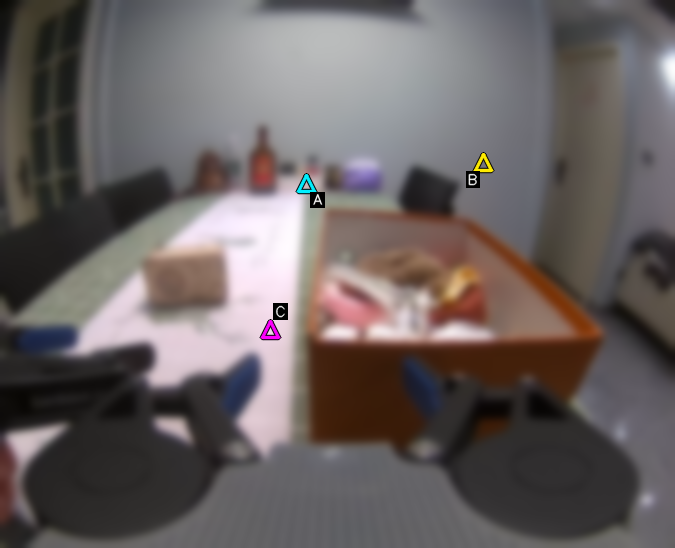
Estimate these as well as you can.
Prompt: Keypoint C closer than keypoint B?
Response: yes

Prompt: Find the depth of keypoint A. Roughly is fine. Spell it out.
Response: one thousand one hundred fifty-eight millimetres

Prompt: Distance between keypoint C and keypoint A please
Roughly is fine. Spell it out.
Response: nine hundred six millimetres

